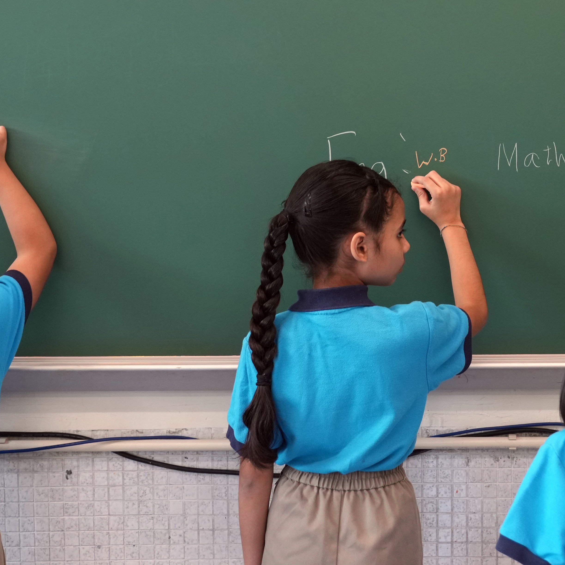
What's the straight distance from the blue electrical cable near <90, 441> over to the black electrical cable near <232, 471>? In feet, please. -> 1.0
